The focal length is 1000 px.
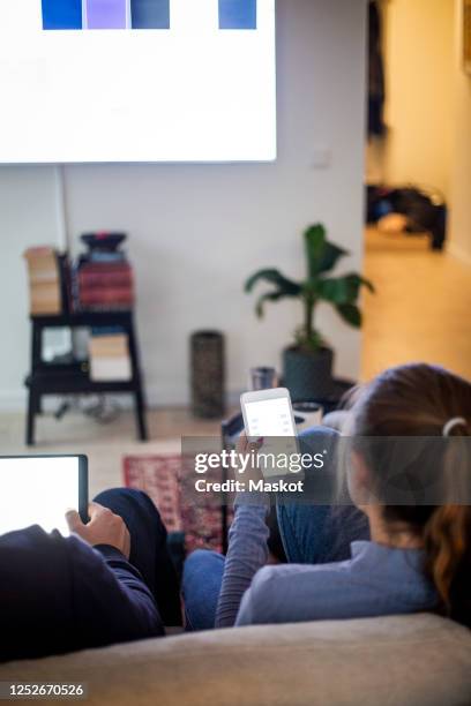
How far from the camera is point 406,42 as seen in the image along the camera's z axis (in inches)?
314

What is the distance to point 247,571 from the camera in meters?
1.48

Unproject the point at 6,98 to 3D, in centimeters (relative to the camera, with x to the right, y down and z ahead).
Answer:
(-79, -88, 344)

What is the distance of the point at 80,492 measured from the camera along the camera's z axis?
1.62 m

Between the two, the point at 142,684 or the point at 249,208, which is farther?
the point at 249,208

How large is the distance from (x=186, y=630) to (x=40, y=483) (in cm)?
42

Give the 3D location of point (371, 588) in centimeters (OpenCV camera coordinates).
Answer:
(18, 31, 129)

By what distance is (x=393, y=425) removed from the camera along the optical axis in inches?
48.5

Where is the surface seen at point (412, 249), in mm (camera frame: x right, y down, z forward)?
(1323, -771, 7461)

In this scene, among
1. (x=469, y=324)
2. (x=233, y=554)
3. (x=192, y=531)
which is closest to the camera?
(x=233, y=554)

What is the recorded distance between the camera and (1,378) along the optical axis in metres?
4.18

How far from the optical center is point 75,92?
3.45 metres

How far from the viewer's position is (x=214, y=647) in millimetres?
1190

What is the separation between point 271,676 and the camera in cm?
118

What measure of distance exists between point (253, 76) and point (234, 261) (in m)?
0.85

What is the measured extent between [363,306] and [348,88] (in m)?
2.03

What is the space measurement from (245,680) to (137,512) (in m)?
0.76

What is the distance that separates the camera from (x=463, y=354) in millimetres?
4762

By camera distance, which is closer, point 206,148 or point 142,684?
point 142,684

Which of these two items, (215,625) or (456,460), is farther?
(215,625)

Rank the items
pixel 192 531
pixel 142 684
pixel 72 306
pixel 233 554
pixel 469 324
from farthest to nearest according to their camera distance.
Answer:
pixel 469 324
pixel 72 306
pixel 192 531
pixel 233 554
pixel 142 684

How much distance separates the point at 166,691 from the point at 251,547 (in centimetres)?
35

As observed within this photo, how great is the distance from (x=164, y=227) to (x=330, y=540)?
2502mm
